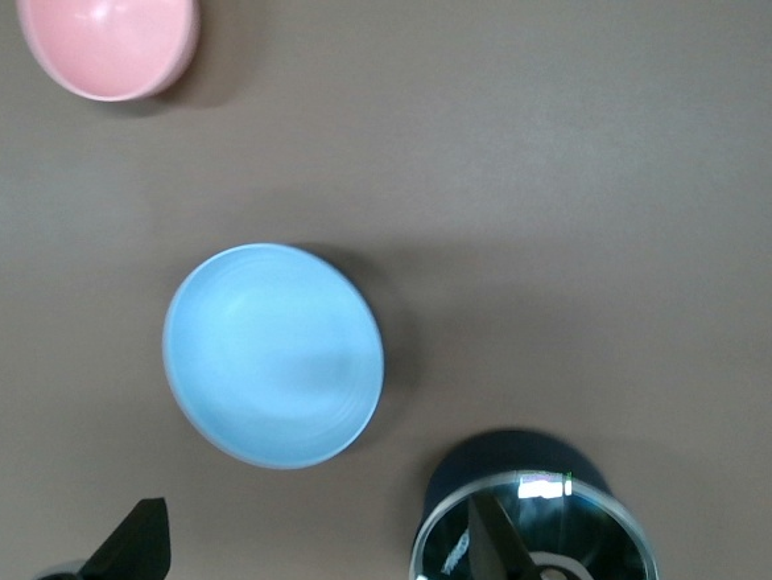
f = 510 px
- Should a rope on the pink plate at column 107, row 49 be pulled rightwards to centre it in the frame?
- Yes
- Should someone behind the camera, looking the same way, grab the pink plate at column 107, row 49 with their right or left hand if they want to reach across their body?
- Right
